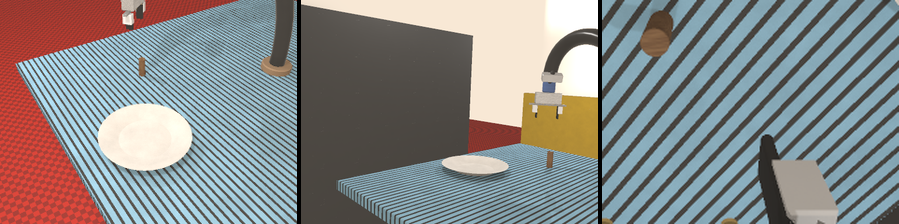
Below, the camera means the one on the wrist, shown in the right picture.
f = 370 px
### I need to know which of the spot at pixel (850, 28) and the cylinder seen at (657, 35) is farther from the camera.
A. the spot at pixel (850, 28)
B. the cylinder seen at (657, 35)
A

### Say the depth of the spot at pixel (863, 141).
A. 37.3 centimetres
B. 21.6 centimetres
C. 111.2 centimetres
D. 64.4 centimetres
A

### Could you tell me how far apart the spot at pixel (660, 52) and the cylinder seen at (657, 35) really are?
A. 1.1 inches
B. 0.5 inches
B

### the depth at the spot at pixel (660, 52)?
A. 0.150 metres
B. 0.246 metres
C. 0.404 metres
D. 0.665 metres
B

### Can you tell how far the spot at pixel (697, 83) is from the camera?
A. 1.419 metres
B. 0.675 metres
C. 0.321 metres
C

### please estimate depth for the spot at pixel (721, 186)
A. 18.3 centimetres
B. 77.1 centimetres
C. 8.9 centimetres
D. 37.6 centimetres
D

